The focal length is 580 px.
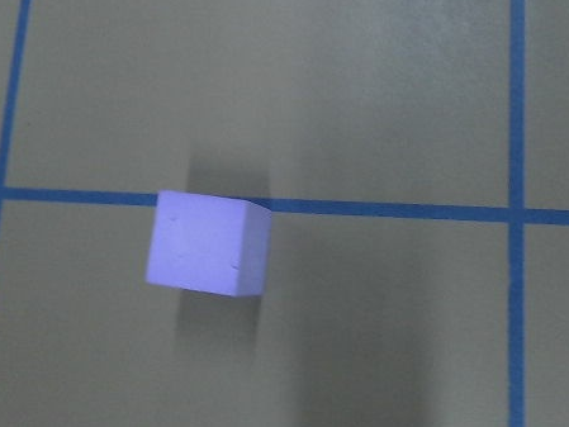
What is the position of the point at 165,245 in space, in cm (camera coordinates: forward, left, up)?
(36.9, 7.4, -2.0)

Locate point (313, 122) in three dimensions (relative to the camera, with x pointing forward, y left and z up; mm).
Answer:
(422, -21, 66)

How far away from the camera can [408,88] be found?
41.0 cm

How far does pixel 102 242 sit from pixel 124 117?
0.097 metres

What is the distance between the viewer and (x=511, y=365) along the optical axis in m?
0.376

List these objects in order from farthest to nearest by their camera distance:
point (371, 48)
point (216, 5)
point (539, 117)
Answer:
1. point (216, 5)
2. point (371, 48)
3. point (539, 117)

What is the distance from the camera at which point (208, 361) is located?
418mm

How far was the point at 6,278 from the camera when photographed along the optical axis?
0.458m

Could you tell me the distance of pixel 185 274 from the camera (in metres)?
0.366

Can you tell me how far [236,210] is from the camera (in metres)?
0.371

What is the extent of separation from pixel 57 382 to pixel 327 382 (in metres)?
0.198

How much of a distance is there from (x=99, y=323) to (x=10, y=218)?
0.111 metres

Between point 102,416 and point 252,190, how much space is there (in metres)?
0.193

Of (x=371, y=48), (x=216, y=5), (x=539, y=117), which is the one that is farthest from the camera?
(x=216, y=5)

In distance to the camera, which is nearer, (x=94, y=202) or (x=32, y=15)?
(x=94, y=202)

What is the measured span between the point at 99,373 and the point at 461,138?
1.008 feet

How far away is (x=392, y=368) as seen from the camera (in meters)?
0.391

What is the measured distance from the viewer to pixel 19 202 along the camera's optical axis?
18.24 inches

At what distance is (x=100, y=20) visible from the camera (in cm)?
46.7

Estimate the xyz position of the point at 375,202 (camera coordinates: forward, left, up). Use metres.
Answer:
(0.406, -0.064, 0.008)

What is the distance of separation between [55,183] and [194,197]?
0.492 feet

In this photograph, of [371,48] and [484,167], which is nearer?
[484,167]
